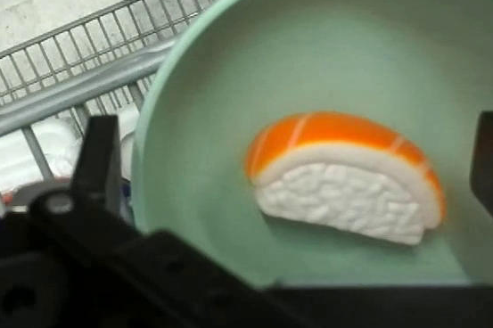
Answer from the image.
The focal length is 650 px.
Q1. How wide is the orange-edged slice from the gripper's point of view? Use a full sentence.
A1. The real width of the orange-edged slice is roughly 34 mm.

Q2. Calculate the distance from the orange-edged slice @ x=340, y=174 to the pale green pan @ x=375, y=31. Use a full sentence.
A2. In the real scene, the orange-edged slice @ x=340, y=174 and the pale green pan @ x=375, y=31 are separated by 43 mm, point to point.

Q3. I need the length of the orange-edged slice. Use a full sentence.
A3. The longest visible dimension of the orange-edged slice is 56 mm.

